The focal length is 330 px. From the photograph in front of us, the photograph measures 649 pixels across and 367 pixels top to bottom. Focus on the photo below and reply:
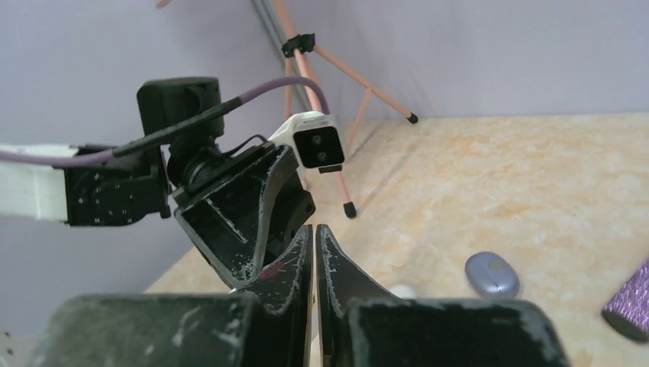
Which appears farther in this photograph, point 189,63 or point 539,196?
point 189,63

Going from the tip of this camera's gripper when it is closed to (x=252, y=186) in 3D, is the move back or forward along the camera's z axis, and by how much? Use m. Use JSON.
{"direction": "forward", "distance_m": 0.101}

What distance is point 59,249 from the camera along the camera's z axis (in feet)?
2.02

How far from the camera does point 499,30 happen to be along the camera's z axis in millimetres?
559

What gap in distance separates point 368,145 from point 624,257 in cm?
50.7

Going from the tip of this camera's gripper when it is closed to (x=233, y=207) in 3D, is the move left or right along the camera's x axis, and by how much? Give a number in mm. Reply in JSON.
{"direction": "left", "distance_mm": 62}

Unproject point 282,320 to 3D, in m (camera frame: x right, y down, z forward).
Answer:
(-0.005, 0.017, 0.043)

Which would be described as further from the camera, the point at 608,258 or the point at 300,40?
the point at 300,40

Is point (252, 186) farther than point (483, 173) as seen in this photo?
No

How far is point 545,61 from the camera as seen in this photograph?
54.5 centimetres

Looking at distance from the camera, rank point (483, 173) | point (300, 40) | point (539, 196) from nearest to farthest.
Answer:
1. point (539, 196)
2. point (483, 173)
3. point (300, 40)

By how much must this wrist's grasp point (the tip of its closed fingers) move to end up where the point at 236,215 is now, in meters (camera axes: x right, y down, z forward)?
(-0.058, 0.001, 0.083)

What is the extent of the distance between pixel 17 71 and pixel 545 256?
2.746 ft

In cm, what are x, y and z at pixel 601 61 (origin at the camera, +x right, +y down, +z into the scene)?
(42.2, -19.0, 50.0)

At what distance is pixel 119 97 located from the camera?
65.2cm

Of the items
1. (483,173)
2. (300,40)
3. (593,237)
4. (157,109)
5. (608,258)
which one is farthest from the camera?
(300,40)

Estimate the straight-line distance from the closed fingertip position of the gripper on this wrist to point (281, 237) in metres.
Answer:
0.11

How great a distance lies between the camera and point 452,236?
0.46 meters

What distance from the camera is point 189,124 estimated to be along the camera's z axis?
0.831 feet

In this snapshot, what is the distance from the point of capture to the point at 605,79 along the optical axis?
0.51 meters

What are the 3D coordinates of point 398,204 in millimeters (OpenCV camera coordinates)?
(125, 32, 565)

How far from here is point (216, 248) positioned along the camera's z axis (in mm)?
213

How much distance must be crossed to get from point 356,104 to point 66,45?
626 millimetres

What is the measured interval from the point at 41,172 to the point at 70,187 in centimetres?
2.3

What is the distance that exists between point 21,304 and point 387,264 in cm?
65.5

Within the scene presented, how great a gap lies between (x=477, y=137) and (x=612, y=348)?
0.41 meters

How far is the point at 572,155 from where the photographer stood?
0.49m
